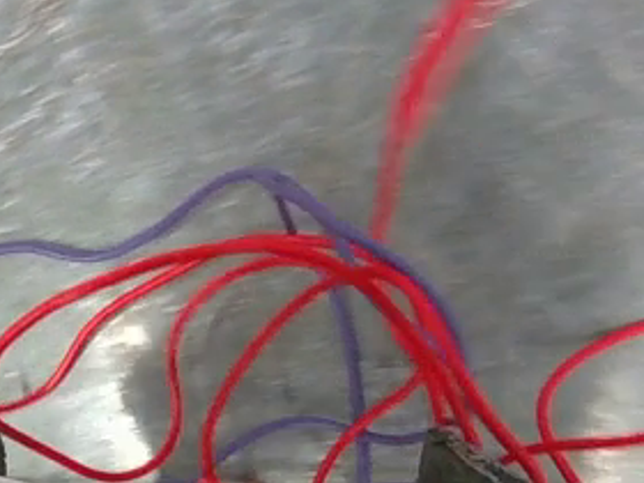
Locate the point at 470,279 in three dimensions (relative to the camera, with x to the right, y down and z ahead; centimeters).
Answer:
(2.7, 0.7, 16.8)

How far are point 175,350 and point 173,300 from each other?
0.010 m

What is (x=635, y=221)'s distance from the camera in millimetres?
164

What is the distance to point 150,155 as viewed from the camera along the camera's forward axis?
0.574 feet

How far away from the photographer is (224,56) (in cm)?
17.3

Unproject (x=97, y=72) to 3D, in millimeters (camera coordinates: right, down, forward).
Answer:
(-44, -33, 176)

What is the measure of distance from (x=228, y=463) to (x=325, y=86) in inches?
2.93

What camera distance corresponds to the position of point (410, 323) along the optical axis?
0.169 m

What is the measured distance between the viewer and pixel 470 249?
0.551ft

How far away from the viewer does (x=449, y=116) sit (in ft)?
0.551

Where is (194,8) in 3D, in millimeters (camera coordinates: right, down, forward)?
(-24, -43, 173)

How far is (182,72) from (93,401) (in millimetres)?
67

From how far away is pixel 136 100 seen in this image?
175 millimetres

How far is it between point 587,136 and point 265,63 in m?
0.059

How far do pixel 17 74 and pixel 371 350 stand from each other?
0.290 ft

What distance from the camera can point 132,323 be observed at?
176mm

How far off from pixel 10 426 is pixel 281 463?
0.190ft

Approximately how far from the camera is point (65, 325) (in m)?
0.178
